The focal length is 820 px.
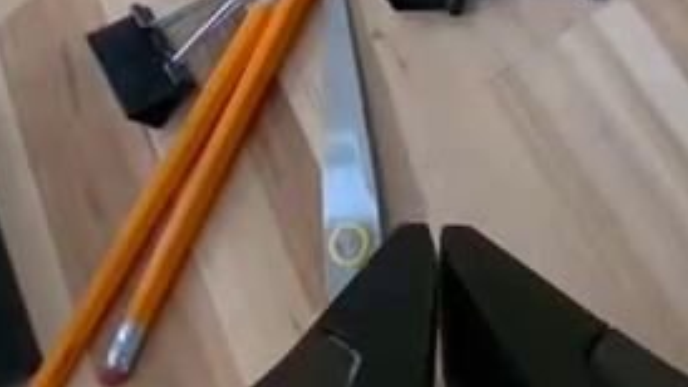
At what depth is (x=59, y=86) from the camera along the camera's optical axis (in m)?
0.258

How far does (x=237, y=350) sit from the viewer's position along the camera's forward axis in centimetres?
21.1

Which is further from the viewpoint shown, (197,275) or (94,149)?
(94,149)

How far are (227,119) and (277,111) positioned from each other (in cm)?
1.4

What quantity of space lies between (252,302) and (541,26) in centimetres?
9.9

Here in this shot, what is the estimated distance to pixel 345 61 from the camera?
0.209m

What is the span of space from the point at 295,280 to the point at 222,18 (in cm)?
7.9

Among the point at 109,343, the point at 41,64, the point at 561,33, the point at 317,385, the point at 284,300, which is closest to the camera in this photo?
the point at 317,385

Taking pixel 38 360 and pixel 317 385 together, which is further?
pixel 38 360

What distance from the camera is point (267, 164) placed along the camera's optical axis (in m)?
0.216

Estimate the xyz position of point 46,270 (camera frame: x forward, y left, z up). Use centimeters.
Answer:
(24.8, 8.8, -2.2)

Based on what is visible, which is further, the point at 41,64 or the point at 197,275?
the point at 41,64

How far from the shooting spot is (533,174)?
0.182 m

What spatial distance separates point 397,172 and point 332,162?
1.7cm

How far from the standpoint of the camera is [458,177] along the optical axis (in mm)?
191

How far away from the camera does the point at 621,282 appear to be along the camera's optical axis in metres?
0.170

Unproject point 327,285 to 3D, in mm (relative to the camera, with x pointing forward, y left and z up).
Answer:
(200, 4, -22)

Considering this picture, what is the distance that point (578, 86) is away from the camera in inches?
7.07

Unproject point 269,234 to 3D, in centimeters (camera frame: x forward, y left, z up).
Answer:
(21.1, 1.9, -1.0)

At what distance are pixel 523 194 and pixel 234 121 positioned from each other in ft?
0.265

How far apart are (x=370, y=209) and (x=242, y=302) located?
43 millimetres

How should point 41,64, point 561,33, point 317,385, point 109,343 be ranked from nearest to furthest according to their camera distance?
point 317,385, point 561,33, point 109,343, point 41,64

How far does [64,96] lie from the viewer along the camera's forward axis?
0.256 metres
